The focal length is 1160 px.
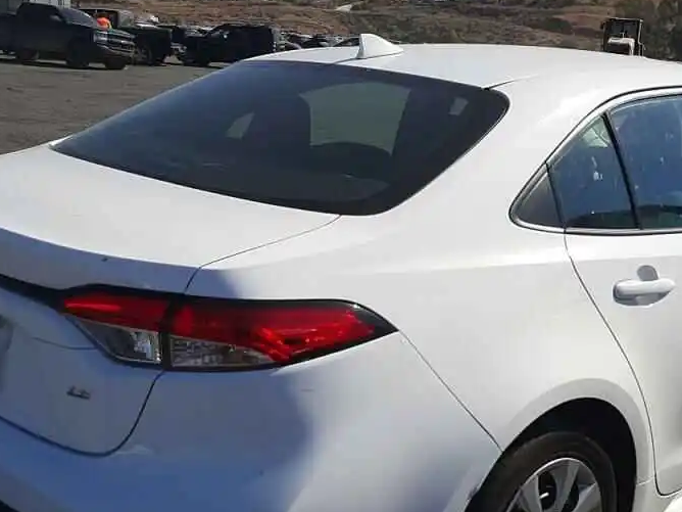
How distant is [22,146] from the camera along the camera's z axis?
42.3 ft

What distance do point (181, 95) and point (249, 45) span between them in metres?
34.8

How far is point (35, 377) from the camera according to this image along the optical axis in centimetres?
268

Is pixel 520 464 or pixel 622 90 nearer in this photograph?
pixel 520 464

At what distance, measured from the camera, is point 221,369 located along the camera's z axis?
2.45 meters

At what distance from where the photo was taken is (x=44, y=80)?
26.1m

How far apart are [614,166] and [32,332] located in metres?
1.67

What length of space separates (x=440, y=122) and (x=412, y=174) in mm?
297

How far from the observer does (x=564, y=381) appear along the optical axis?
111 inches

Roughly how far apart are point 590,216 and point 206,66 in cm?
3747

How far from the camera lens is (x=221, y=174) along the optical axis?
314 centimetres

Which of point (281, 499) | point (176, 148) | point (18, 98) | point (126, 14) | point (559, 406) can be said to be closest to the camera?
point (281, 499)

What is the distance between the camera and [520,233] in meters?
2.93

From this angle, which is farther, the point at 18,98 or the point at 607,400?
the point at 18,98

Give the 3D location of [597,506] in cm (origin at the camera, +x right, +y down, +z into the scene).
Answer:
(69, 68, 308)

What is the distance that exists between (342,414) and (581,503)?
0.91m

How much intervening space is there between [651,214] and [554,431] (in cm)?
83

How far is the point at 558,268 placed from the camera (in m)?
2.94

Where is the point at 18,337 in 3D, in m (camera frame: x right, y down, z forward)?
(-0.74, 0.19, 2.73)

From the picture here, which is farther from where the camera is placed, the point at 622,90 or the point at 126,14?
the point at 126,14

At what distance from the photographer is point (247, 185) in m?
3.04

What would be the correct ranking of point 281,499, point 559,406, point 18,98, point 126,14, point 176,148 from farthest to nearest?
point 126,14 → point 18,98 → point 176,148 → point 559,406 → point 281,499

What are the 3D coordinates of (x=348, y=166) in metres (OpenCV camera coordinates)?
(0.02, -0.24, 3.11)
